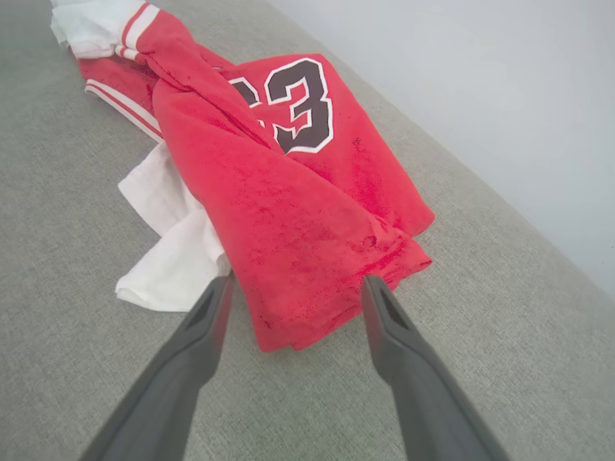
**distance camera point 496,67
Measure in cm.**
Point 496,67 sits about 38.6 centimeters away.

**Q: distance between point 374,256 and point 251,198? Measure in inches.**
3.1 inches or so.

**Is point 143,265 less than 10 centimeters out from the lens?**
No

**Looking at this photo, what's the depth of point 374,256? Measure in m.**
It's roughly 0.192 meters from the lens.

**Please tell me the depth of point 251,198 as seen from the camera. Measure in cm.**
Approximately 18.1 centimeters.

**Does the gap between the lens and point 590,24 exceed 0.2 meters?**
Yes

